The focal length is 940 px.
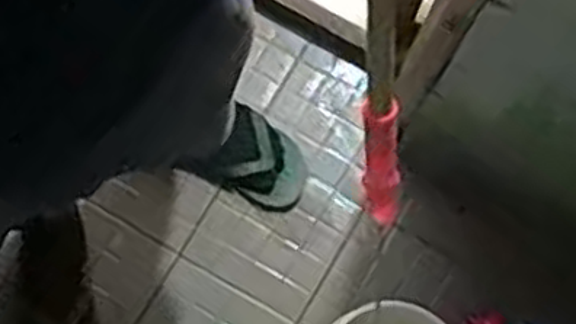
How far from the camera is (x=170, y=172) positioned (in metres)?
1.373

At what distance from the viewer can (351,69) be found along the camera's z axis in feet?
4.718

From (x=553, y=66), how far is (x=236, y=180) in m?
0.573

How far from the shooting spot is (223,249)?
1.361m

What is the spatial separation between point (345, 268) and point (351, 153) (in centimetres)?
17.2

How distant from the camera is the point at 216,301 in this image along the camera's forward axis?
4.417 ft

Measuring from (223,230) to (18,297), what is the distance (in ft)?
1.010

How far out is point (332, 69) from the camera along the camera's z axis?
1.440 meters

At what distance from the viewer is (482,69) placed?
3.167ft

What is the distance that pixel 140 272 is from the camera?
4.419 ft

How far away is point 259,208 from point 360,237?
153 millimetres

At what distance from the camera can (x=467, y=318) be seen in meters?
1.323

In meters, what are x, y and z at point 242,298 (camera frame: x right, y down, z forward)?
(-0.066, 0.197, 1.351)

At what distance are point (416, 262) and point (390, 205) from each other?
458 mm

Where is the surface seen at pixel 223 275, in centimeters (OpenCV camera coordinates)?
(-9.4, 16.4, 135.4)

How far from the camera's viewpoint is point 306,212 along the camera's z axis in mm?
1386

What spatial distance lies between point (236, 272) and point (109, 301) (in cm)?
18.6

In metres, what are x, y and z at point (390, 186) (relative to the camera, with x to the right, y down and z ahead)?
(0.099, 0.024, 0.917)
